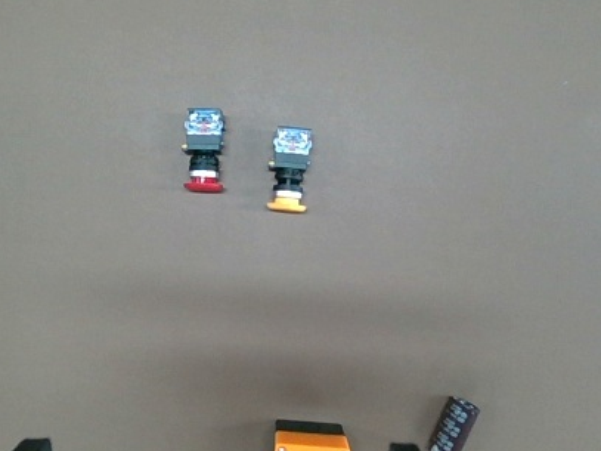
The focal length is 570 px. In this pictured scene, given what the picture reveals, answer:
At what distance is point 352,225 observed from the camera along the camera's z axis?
0.589 meters

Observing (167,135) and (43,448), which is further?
(167,135)

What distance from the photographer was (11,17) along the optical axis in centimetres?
56.1

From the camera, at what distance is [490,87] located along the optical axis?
588mm

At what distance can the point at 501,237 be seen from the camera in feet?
1.958

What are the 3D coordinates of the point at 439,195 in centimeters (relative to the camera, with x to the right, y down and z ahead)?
(14.0, -2.9, 59.1)

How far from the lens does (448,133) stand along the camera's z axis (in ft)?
1.931

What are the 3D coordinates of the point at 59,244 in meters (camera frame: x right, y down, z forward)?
(-0.249, 0.020, 0.575)

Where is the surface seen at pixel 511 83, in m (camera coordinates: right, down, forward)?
(0.210, -0.141, 0.589)

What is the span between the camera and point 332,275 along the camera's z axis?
590 mm

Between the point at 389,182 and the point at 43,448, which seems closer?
the point at 43,448

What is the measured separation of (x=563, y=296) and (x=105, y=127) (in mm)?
500

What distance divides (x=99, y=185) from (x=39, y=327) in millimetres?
163

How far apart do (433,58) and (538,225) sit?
200 millimetres

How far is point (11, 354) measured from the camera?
57.8cm

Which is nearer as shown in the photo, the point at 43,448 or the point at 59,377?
the point at 43,448

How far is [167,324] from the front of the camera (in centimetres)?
58.5

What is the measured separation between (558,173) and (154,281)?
1.400 feet

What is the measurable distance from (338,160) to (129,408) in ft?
1.115

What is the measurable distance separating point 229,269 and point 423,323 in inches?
8.17

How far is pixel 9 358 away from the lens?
57.8 cm
